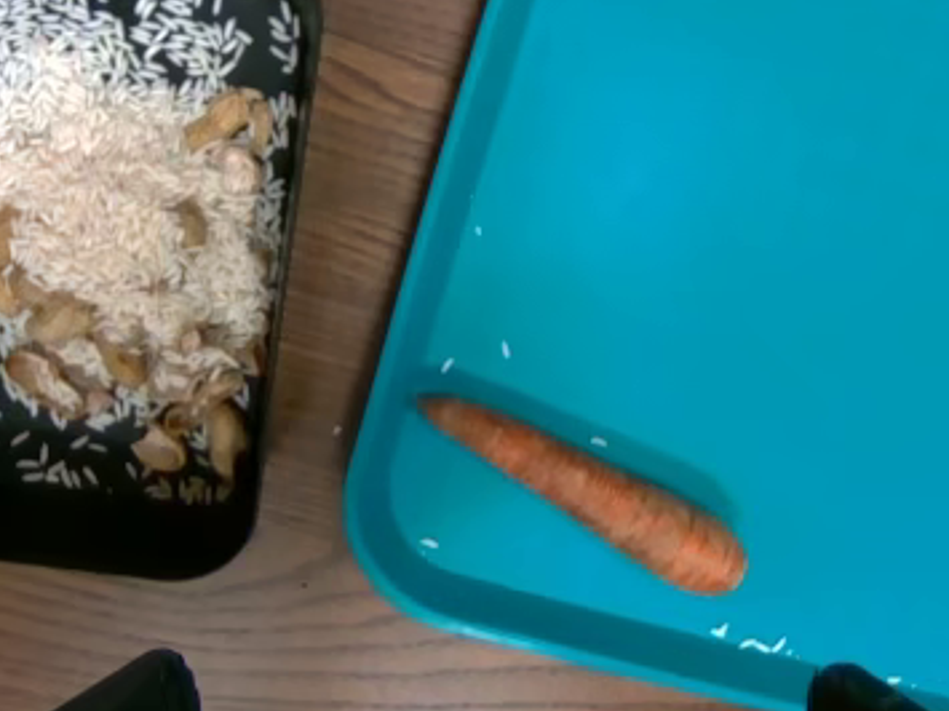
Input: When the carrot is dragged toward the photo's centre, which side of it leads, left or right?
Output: left
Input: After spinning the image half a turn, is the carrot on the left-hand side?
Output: yes
